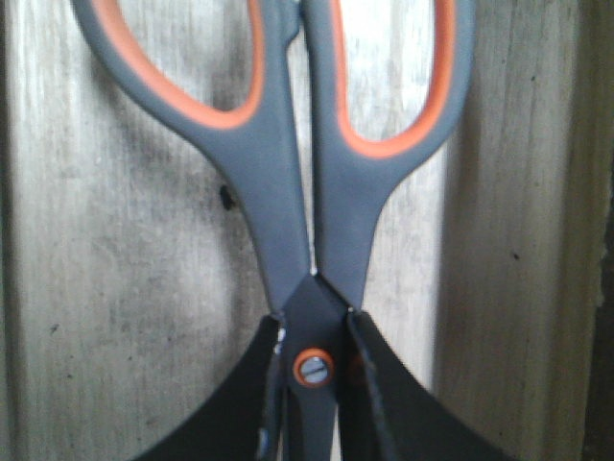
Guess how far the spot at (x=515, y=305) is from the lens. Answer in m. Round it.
0.22 m
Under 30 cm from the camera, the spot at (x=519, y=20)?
yes
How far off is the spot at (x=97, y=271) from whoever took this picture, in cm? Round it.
14 cm
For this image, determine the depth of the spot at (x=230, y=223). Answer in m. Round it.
0.16 m
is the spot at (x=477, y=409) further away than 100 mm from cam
yes
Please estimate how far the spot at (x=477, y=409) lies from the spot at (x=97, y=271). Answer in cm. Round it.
17 cm
